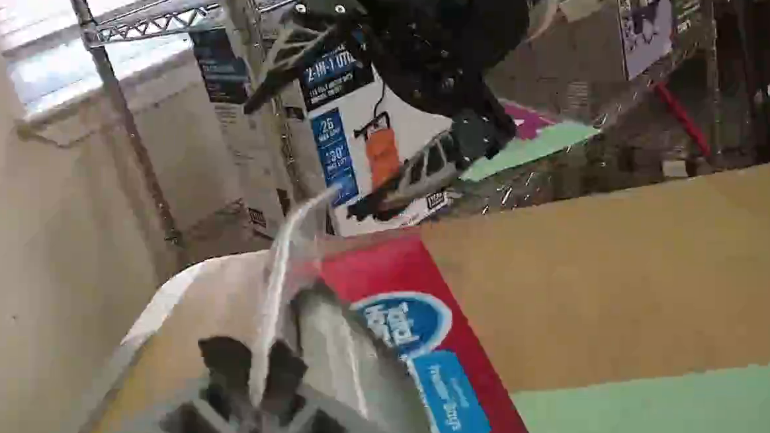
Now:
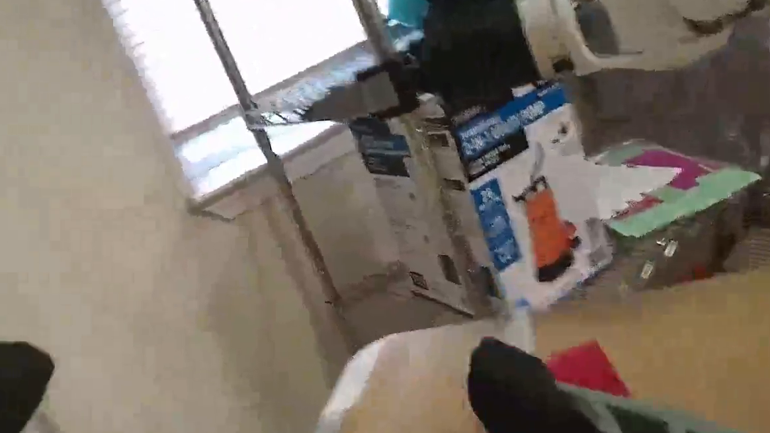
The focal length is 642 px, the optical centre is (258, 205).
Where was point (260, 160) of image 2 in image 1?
[97, 82]
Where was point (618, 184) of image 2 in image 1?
hidden
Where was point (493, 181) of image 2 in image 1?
[334, 112]
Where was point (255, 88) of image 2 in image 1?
[97, 9]
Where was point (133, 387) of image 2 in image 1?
out of view
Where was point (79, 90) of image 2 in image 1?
out of view
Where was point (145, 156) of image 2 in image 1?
out of view
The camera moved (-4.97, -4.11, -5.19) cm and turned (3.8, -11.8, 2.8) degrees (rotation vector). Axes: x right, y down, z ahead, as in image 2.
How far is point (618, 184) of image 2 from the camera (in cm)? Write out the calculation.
Same point in image 1: hidden, so can't triangulate
Estimated depth ≈ 103.9 cm
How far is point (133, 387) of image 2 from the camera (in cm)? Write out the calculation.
Same point in image 1: out of view, so can't triangulate
Estimated depth ≈ 110.9 cm
